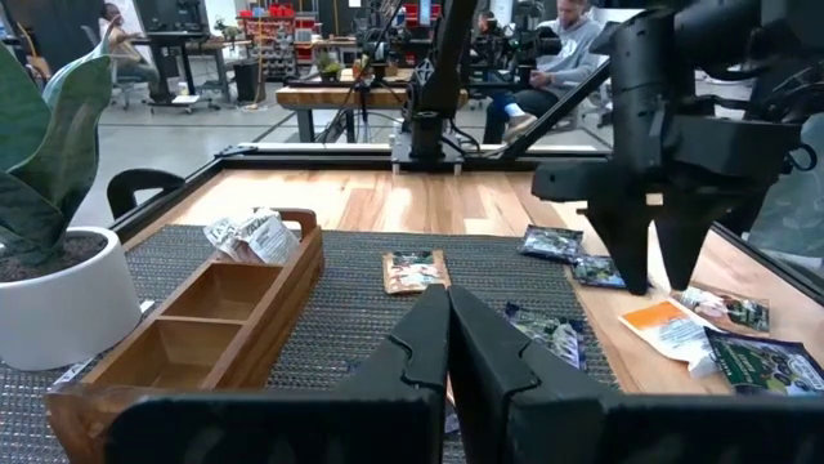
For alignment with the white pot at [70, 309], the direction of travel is left.
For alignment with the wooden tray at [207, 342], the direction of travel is left.
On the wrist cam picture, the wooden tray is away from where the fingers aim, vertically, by 123 mm down.
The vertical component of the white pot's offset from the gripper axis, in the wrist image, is 98 mm down.
